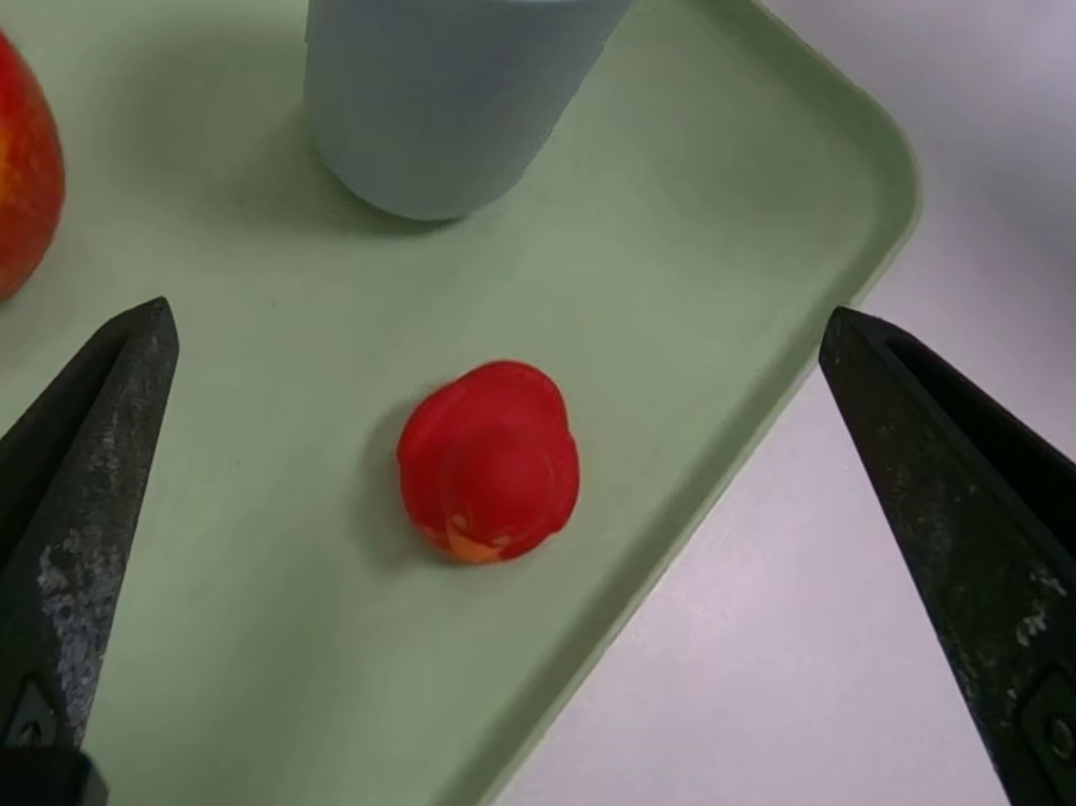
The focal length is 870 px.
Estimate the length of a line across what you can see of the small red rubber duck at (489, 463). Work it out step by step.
Actual size ≈ 4.5 cm
Edges: (399, 488), (575, 440)
Size in pixels = √((575 - 399)² + (488 - 440)²) = 182 px
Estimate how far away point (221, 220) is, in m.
0.241
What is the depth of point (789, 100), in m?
0.292
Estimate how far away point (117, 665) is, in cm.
20.3
